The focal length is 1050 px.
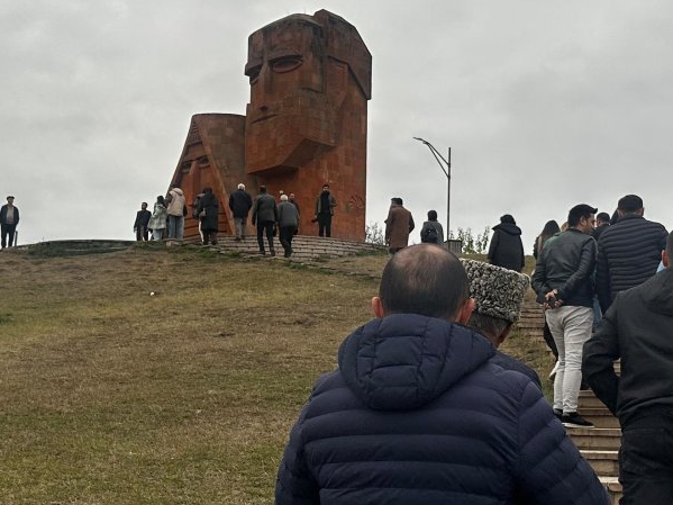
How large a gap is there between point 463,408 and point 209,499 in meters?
5.58

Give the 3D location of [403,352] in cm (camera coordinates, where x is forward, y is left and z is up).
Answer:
(226, -15, -22)

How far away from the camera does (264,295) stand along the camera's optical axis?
1904 cm

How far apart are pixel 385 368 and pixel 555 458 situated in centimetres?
42

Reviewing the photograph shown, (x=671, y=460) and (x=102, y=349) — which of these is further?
(x=102, y=349)

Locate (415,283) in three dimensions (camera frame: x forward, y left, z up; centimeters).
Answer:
(242, -18, -7)

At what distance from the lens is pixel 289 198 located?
88.2 feet

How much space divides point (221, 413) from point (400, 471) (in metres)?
8.46

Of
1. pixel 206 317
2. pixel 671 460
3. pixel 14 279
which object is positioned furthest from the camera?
pixel 14 279

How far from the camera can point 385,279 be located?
7.91 ft

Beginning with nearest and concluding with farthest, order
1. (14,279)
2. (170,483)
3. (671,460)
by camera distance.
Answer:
(671,460) < (170,483) < (14,279)

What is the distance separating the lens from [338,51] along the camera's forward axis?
28746 millimetres

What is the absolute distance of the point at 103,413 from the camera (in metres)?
10.5

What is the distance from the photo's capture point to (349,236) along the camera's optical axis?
29.0m

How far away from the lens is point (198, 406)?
426 inches

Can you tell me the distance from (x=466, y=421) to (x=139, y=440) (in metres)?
7.56

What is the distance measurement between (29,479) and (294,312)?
9.35 meters

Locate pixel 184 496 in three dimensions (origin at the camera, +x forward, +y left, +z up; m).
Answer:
(7.54, 1.10, -1.77)

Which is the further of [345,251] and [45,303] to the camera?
[345,251]

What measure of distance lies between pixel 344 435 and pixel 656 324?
2135 mm

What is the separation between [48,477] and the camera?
316 inches

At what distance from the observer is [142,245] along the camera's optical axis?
1084 inches

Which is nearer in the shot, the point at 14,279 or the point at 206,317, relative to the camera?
the point at 206,317
